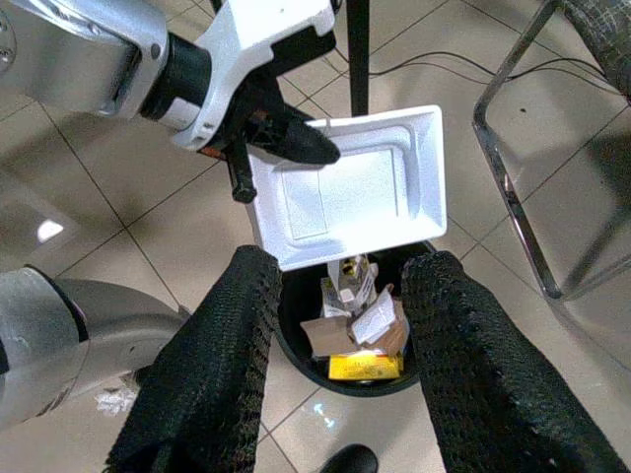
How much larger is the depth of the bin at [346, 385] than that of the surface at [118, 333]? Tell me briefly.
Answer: By about 201 mm.
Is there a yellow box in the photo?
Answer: Yes, there is.
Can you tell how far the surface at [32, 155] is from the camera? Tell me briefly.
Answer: Roughly 988 mm.
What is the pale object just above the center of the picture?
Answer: It is a shallow, rectangular white tray.
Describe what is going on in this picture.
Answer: Seen from above, a robot arm with a black gripper reaches in from the upper left over a tiled floor, with other items lying in a round container below.
